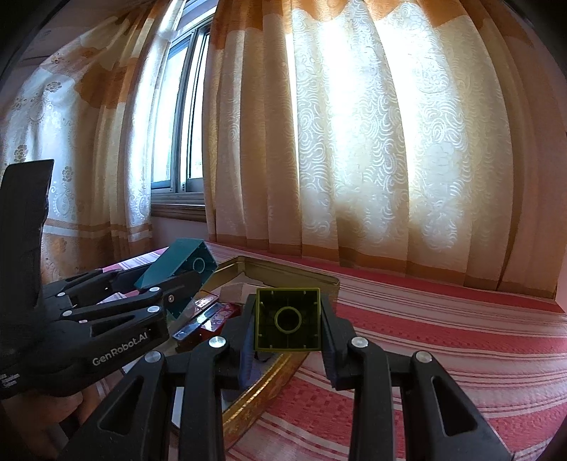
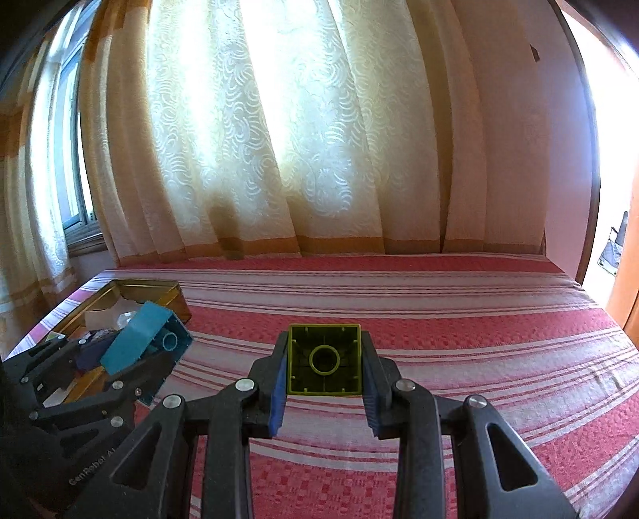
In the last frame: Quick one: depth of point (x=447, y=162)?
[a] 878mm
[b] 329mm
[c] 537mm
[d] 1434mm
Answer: [b]
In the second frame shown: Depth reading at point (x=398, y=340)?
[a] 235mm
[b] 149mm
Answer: [a]
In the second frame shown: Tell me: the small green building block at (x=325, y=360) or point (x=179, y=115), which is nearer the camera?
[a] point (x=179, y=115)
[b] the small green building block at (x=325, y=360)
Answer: [b]
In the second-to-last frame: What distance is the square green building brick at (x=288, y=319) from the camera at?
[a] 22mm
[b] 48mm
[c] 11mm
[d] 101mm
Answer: [d]
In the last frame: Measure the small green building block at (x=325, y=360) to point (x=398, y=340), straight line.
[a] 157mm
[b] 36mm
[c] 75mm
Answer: [a]
